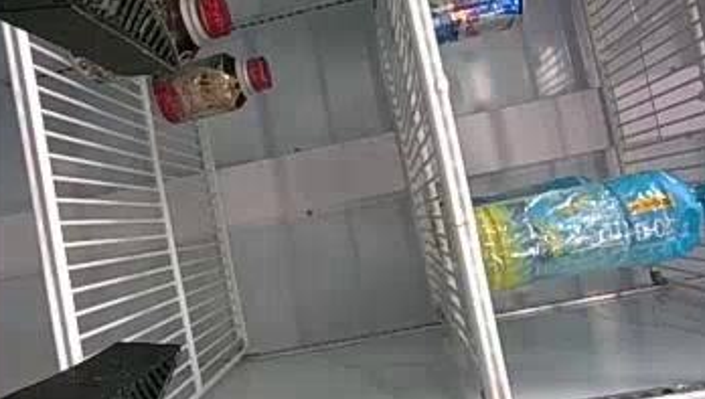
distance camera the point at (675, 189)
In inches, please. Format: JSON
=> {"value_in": 12.2}
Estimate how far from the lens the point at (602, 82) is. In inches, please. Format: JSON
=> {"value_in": 23.3}
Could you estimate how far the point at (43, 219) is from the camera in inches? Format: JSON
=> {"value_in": 11.8}
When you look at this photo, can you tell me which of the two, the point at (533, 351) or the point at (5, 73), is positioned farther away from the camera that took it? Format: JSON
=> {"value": "point at (5, 73)"}
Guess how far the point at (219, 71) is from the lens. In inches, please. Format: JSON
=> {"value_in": 18.8}
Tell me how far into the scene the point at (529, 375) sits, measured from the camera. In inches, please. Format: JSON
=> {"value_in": 15.0}
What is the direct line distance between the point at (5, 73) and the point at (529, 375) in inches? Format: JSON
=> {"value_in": 30.9}
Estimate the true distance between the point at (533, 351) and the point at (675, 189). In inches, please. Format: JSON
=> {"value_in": 8.1}
